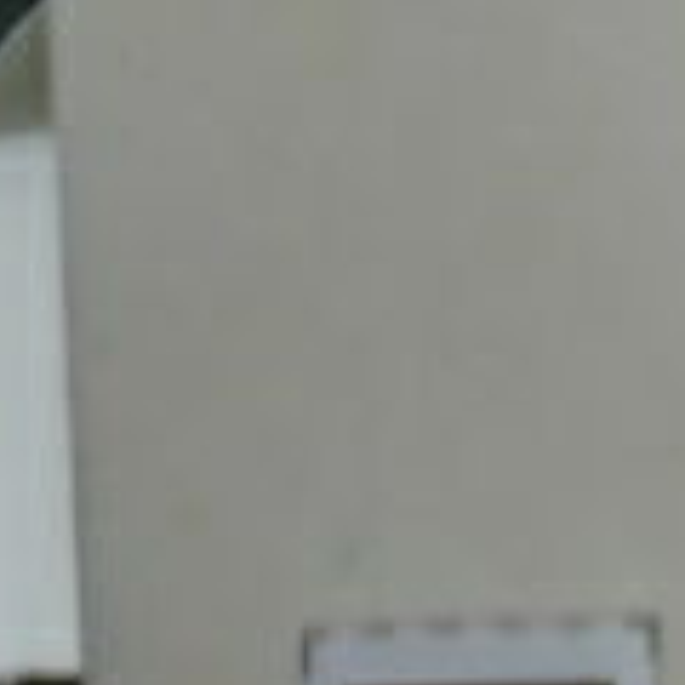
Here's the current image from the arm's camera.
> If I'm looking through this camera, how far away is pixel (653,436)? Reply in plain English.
Its depth is about 67 millimetres.
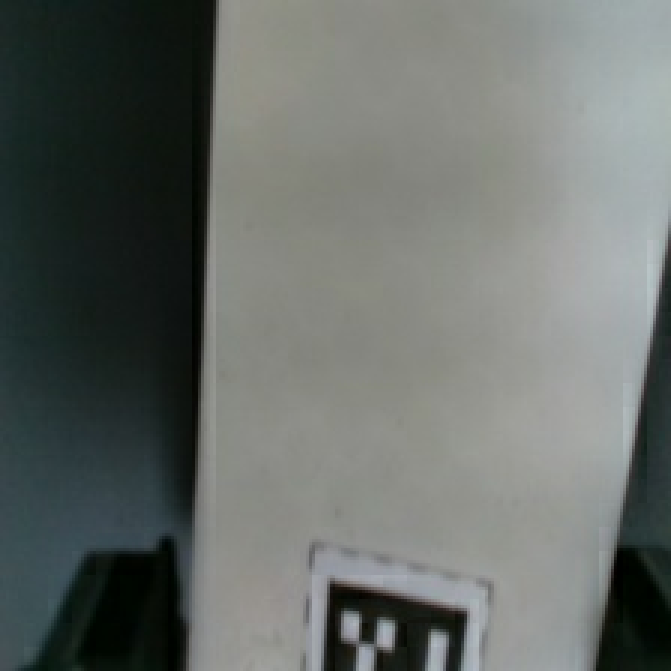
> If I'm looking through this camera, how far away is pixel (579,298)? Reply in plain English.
Its depth is about 62 millimetres.
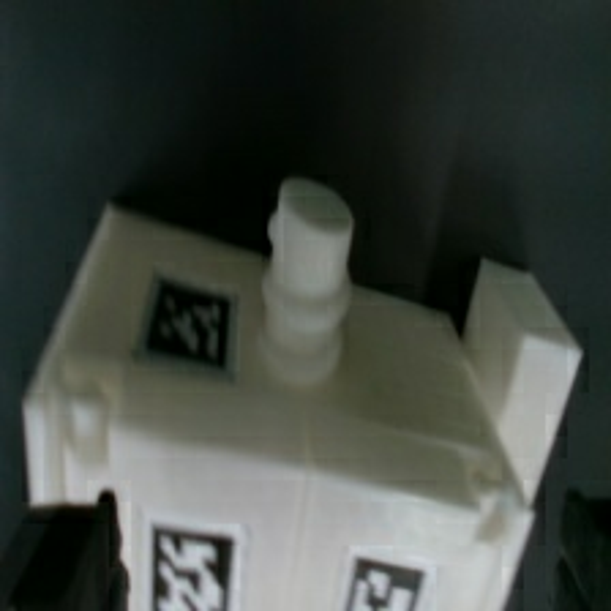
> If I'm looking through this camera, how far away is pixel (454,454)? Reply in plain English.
Its depth is about 117 millimetres.
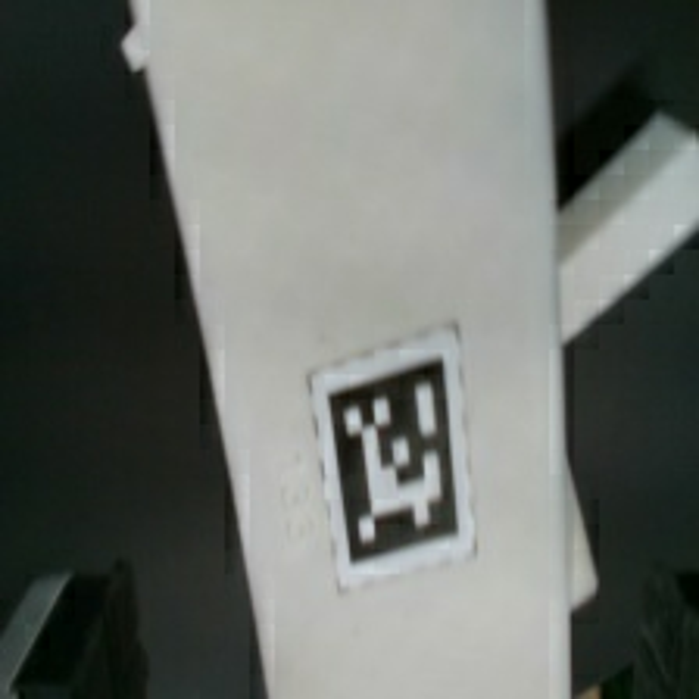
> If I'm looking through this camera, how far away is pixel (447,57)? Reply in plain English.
Its depth is about 70 millimetres.
